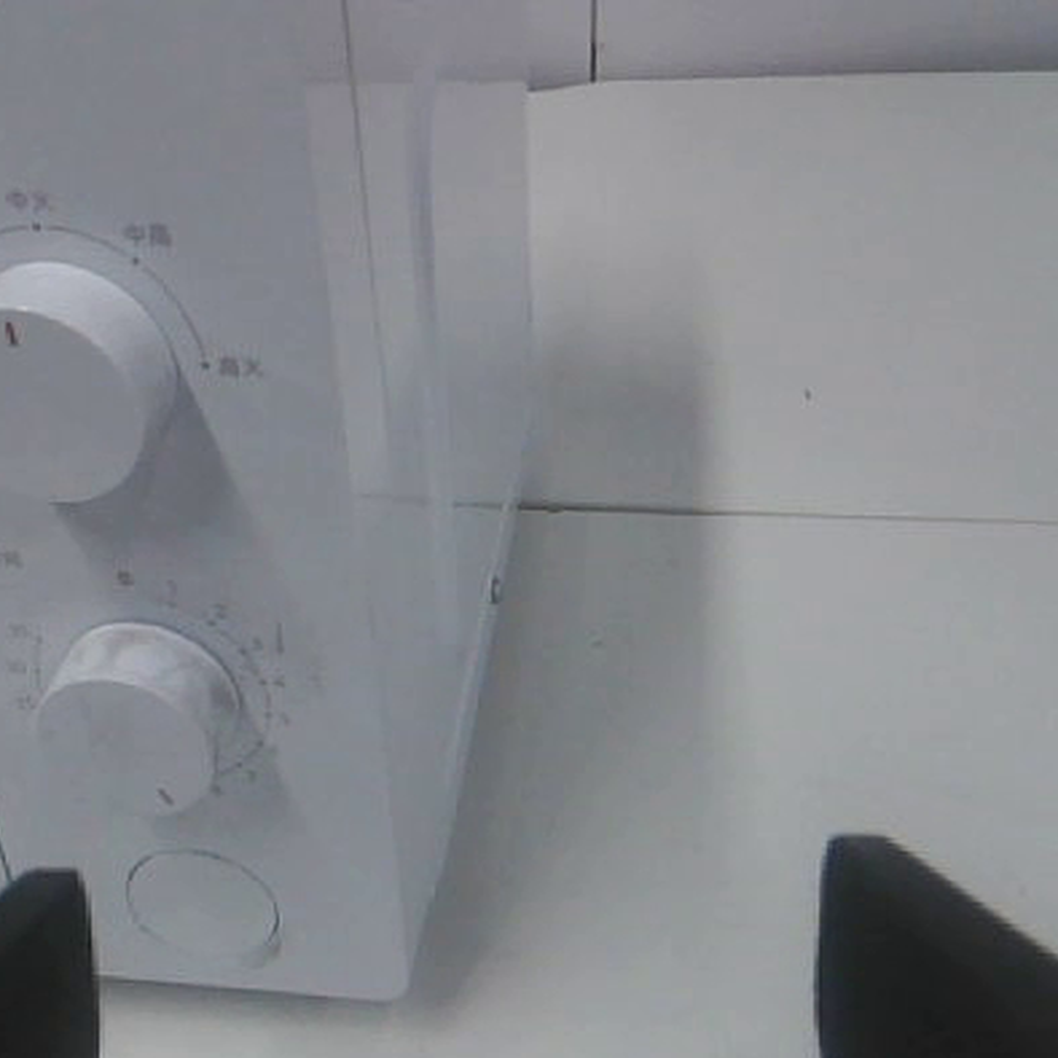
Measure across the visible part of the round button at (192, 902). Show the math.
Real span ≈ 3.6 cm
Edge pixels: (127, 881), (277, 931)
Span in the image = sqrt((277 - 127)^2 + (931 - 881)^2) = 158 px
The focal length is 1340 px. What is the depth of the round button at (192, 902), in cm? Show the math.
Distance = focal length * real span / span in the image = 1340 * 3.6 / 158 = 30.5 cm
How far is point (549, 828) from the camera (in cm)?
37.7
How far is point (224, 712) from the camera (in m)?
0.270
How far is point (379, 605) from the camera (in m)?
0.264
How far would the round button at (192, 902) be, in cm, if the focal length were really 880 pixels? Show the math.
Distance = focal length * real span / span in the image = 880 * 3.6 / 158 = 20.1 cm
